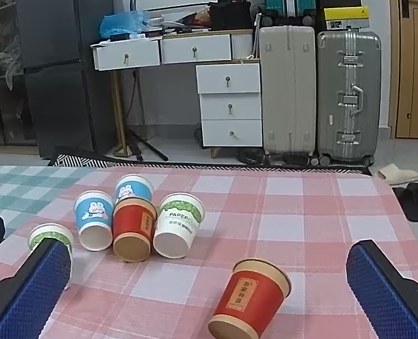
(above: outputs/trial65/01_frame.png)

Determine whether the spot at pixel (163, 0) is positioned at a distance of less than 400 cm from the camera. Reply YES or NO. YES.
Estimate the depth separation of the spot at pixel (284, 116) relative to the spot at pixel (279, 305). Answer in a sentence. Along the optical axis, the spot at pixel (284, 116) lies beyond the spot at pixel (279, 305) by 146.4 cm.
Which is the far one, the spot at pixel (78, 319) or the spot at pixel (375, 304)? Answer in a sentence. In this photo, of the spot at pixel (78, 319) and the spot at pixel (375, 304), the more distant one is the spot at pixel (78, 319).
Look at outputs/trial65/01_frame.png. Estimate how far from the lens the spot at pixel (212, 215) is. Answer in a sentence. In camera coordinates, the spot at pixel (212, 215) has a depth of 59.7 cm.
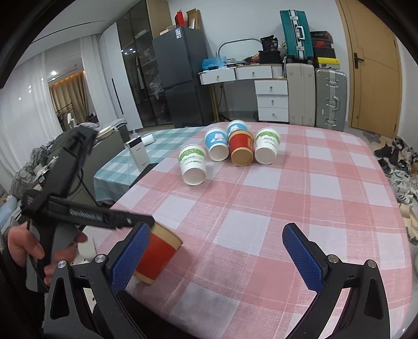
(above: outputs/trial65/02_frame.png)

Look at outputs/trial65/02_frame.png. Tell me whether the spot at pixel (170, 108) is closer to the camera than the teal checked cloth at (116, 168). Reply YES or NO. NO.
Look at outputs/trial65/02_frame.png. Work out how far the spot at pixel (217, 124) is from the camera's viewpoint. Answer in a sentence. The spot at pixel (217, 124) appears at a camera distance of 70.5 cm.
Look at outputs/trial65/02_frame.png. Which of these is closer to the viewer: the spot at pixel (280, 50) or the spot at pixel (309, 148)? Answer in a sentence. Of the spot at pixel (309, 148) and the spot at pixel (280, 50), the one nearer the lens is the spot at pixel (309, 148).
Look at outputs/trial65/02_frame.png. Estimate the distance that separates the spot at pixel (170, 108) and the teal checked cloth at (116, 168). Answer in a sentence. As the crow flies, the spot at pixel (170, 108) to the teal checked cloth at (116, 168) is 158.8 cm.
